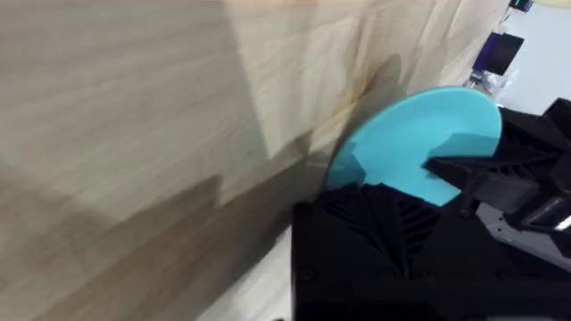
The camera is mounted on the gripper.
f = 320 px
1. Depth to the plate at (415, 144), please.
~212 mm.
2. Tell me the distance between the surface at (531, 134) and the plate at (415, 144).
~116 mm.
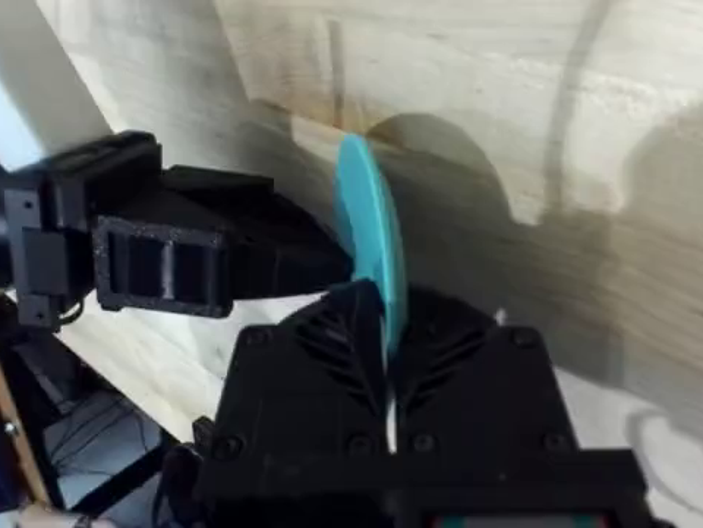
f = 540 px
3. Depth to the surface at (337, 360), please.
~148 mm.
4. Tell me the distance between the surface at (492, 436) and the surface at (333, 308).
~67 mm.
